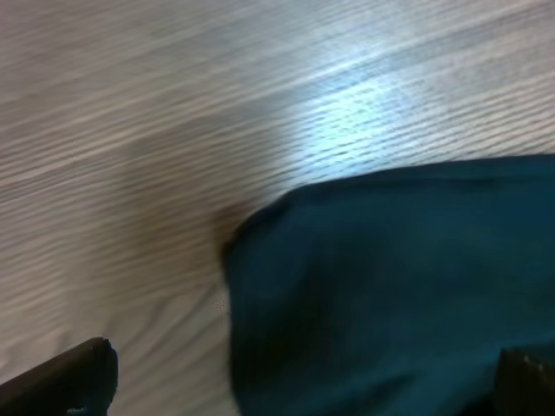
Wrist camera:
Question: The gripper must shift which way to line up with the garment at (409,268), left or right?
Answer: Right

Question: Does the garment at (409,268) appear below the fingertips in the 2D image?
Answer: No

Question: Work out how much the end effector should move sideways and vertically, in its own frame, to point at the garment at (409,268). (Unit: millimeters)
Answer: Right by 61 millimeters and down by 58 millimeters

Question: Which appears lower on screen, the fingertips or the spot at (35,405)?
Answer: The spot at (35,405)

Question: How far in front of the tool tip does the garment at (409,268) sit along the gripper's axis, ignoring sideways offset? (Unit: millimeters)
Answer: ~130 millimeters

